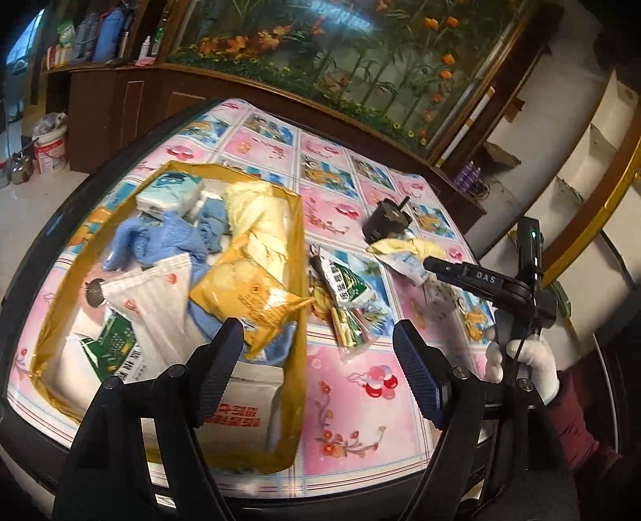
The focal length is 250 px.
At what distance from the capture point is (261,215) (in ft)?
0.764

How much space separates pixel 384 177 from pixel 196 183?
55.2 centimetres

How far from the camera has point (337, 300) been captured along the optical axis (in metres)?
0.266

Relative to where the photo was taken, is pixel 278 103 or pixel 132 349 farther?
pixel 278 103

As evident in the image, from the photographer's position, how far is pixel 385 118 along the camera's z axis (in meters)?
1.293

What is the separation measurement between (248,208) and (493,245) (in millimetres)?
1532

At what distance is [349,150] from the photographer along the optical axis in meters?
0.693

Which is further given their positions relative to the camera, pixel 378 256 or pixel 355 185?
pixel 355 185

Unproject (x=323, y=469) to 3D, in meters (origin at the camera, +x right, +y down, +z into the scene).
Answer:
(0.004, 0.165, 0.146)

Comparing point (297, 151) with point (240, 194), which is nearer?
point (240, 194)

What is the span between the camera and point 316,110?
1.148m

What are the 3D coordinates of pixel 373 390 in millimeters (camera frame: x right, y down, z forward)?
(56, 127, 219)

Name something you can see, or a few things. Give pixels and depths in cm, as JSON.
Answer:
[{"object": "folded pale-yellow towel", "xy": [261, 212], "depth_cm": 22.8}, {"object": "crumpled light-blue cloth", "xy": [160, 240], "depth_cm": 16.1}, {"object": "white ribbed pouch", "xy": [156, 296], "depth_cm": 13.7}, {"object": "orange-yellow foil packet", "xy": [256, 296], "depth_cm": 16.3}, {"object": "shallow golden-yellow tray", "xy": [298, 256], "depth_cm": 23.9}, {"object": "green-and-white sachet", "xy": [344, 280], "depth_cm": 27.7}]

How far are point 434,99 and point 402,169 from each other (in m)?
0.539

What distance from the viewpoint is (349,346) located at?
0.791ft

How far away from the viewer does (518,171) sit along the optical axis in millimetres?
1284

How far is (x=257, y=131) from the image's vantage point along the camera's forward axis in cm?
49.4

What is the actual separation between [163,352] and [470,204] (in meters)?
1.861
